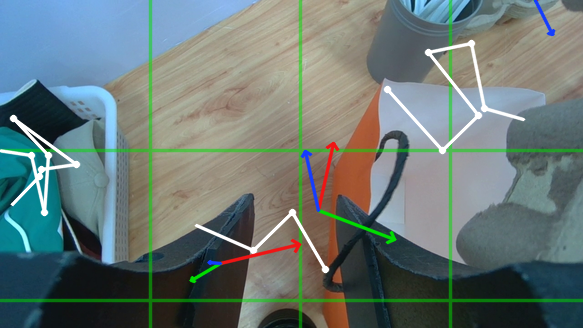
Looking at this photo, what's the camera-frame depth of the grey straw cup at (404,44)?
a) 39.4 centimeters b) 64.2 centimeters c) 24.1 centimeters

a

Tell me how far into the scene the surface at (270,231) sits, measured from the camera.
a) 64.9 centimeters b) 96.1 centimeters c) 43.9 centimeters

c

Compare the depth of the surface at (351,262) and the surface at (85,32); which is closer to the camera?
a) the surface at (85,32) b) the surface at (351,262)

b

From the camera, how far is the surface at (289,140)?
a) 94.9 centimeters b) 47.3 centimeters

b

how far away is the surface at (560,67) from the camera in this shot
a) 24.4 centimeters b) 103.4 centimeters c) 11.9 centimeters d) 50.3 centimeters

d

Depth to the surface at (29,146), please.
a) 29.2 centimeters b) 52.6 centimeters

a

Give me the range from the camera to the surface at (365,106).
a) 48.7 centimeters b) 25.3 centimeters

a

